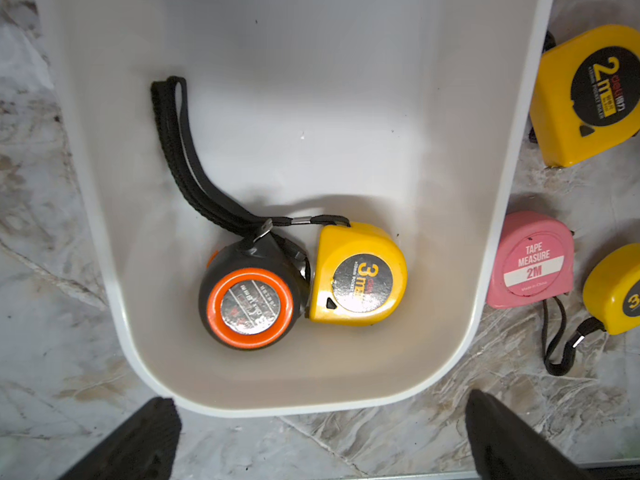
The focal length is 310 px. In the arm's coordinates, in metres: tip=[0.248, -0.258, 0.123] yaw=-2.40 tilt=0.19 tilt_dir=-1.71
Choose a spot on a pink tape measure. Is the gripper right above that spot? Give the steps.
Pink tape measure: pixel (532, 276)
Spot straight below the gripper: (300, 275)
Error right in the image ≈ 0.151 m
Error up in the image ≈ -0.015 m
Image right, in the arm's axes = (cos(yaw), sin(yaw)) = (cos(-2.40), sin(-2.40)) = (-0.737, -0.675)
Image up, in the arm's axes = (-sin(yaw), cos(yaw)) = (0.675, -0.737)
Move = error right × image right + error up × image up = 0.151 × (-0.737, -0.675) + (-0.015) × (0.675, -0.737) = (-0.121, -0.091) m
New position = tip + move = (0.248, -0.258) + (-0.121, -0.091) = (0.127, -0.349) m
Distance to move = √((-0.121)² + (-0.091)²) = 0.151 m
Lined up (within 0.02 m)? 0.151 ≥ 0.02, so no
